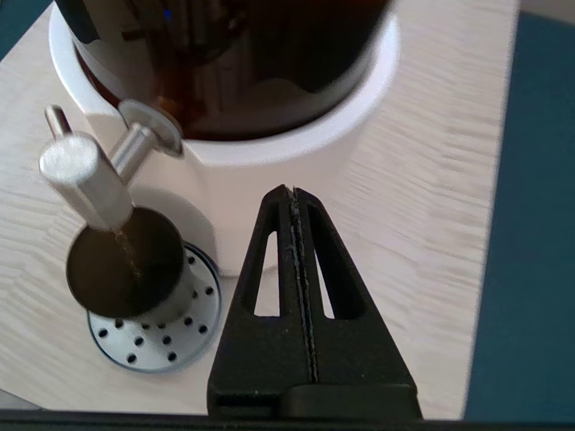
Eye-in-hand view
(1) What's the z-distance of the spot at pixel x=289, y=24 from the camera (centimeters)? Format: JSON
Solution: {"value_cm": 15.2}
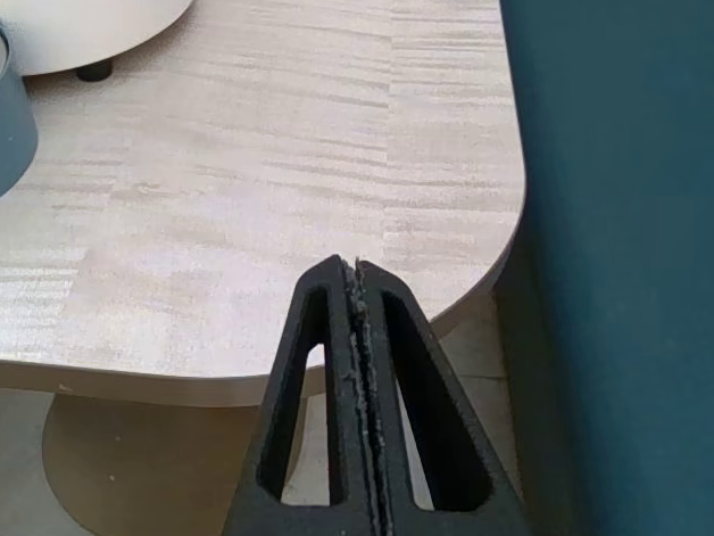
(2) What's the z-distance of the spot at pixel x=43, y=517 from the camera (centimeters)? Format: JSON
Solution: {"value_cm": 96.1}
